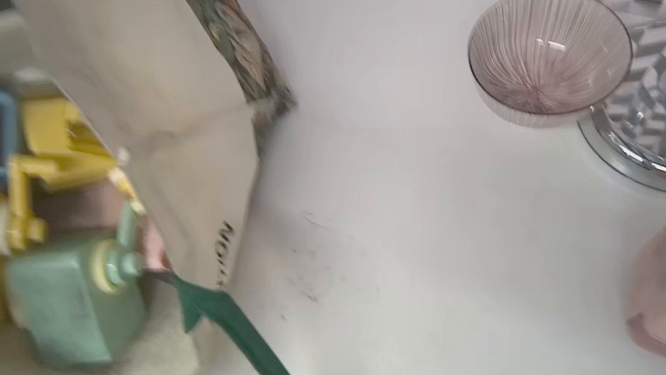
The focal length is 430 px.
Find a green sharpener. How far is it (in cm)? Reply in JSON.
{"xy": [73, 282], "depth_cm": 29.2}
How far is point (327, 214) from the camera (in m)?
0.370
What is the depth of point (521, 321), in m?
0.305
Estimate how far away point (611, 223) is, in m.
0.322
